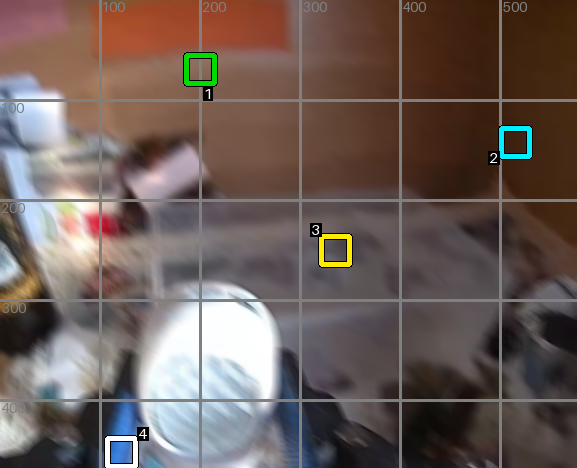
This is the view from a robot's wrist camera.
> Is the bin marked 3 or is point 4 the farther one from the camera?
bin marked 3
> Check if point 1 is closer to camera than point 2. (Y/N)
Y
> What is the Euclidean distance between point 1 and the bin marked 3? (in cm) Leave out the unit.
23.9
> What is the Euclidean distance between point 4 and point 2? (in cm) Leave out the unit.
56.4
